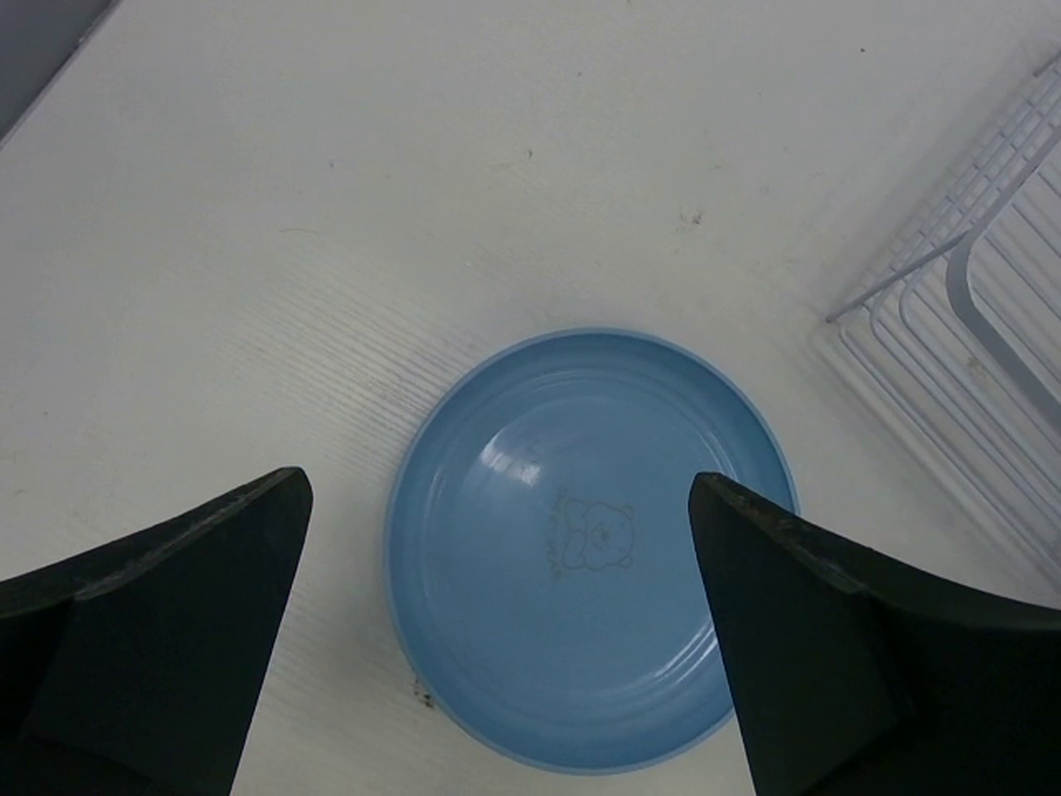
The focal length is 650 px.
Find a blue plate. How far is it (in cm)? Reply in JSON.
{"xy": [551, 614], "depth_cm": 30.2}
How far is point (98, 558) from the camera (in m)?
0.09
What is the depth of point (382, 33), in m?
0.32
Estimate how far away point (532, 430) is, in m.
0.31
